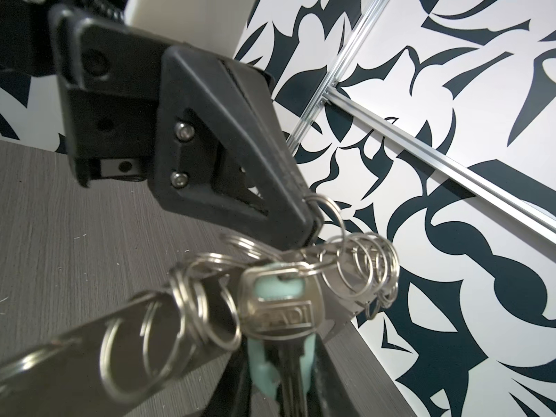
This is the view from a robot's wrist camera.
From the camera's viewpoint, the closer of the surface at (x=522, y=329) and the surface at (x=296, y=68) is the surface at (x=522, y=329).
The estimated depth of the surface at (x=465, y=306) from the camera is 47.7 cm.
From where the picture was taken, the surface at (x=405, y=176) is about 58.7 cm away.
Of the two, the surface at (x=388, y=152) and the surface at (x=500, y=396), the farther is the surface at (x=388, y=152).
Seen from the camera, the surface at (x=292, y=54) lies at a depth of 65.6 cm.
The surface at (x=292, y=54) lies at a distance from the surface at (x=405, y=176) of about 43.8 cm.
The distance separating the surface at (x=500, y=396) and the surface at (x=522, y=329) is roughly 12.4 cm.
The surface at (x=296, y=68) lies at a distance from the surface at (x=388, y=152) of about 34.9 cm.
